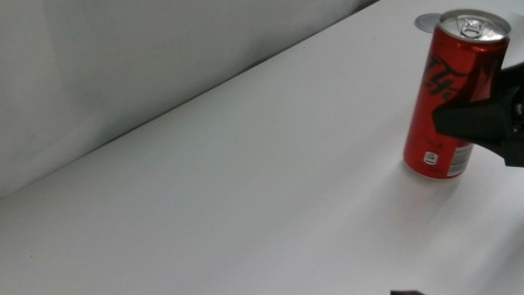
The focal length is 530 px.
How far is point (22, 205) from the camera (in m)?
0.498
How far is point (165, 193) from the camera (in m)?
0.489
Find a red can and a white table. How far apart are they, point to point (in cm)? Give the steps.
Red can: pixel (450, 95), depth: about 41.6 cm
White table: pixel (221, 207), depth: about 46.7 cm
Gap across the image: about 20.1 cm
Depth gap = 46.7 - 41.6 = 5.1 cm
Distance = sqrt(gap across the image^2 + depth gap^2) = sqrt(20.1^2 + 5.1^2) = 20.7 cm
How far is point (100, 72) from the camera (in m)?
0.491
